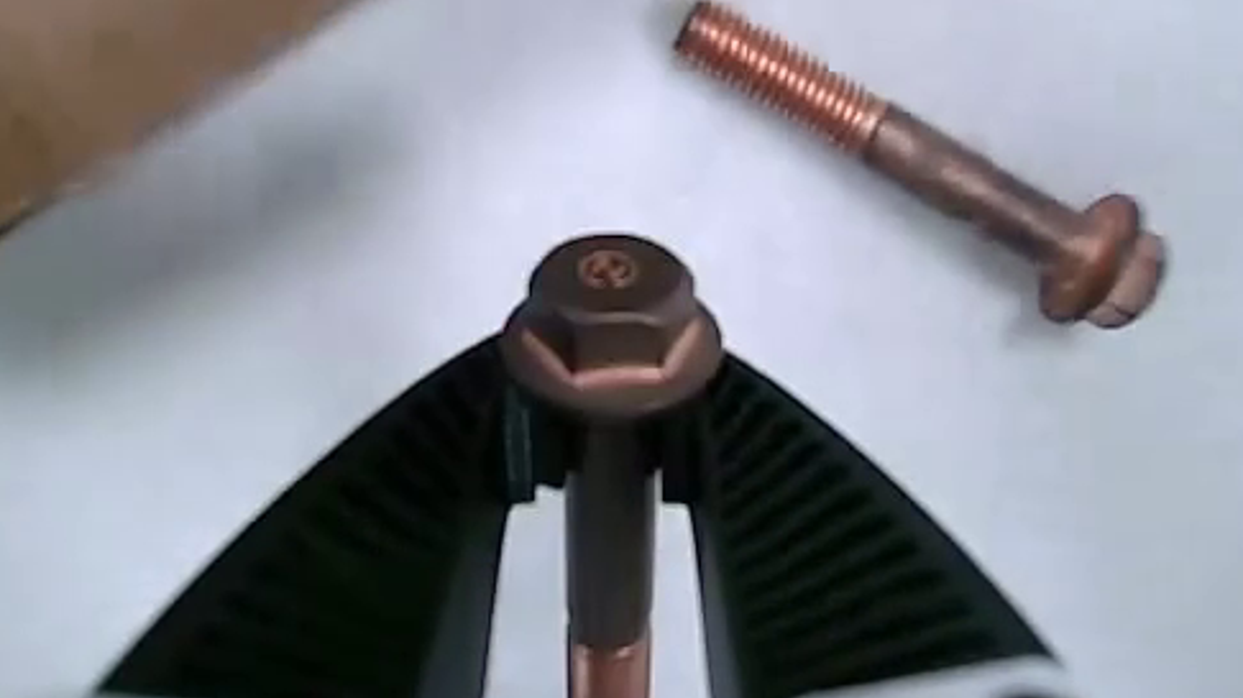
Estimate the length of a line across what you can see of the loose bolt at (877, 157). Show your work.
Actual size ≈ 6.8 cm
Opposite edges: (691, 68), (1157, 291)
Size in pixels = sqrt((1157 - 691)^2 + (291 - 68)^2) = 517 px
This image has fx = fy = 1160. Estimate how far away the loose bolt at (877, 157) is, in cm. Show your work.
Depth = focal length * actual size / size in pixels = 1160 * 6.8 / 517 = 15.3 cm
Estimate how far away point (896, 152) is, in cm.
15.2
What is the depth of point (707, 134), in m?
0.16
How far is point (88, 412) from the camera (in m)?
0.18
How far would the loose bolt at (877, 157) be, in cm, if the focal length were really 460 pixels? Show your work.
Depth = focal length * actual size / size in pixels = 460 * 6.8 / 517 = 6.1 cm
